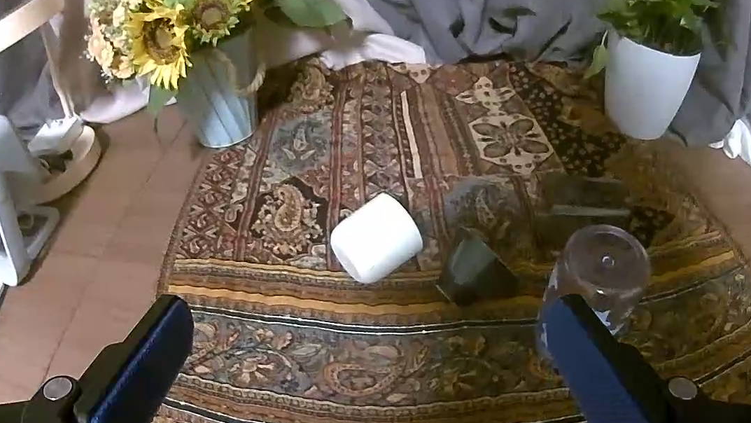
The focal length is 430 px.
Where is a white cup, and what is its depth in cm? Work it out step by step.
Pixel: (376, 238)
Edges: (342, 265), (409, 215)
Size in the image = √((409 − 342)² + (265 − 215)²) = 84 px
Actual size ≈ 7.4 cm
Depth = focal length × actual size / size in the image = 430 × 7.4 / 84 = 37.9 cm
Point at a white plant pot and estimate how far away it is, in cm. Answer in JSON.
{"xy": [644, 83], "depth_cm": 47.1}
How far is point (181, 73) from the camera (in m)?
0.421
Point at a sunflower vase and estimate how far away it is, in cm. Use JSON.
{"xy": [225, 118], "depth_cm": 56.2}
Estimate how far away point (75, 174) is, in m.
0.545
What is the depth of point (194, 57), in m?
0.475
